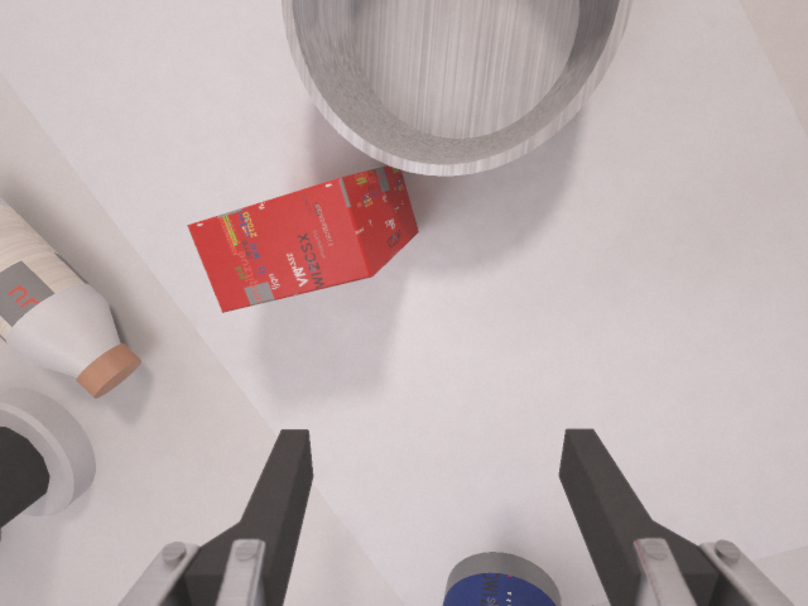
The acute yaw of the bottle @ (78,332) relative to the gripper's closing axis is 45 degrees.
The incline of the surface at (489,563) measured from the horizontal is 90 degrees.
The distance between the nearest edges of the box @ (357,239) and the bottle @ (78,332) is 11 centimetres.
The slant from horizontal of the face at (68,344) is 43 degrees.
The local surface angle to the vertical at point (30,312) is 55 degrees.
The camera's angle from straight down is 23 degrees.
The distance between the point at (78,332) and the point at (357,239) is 19 centimetres.
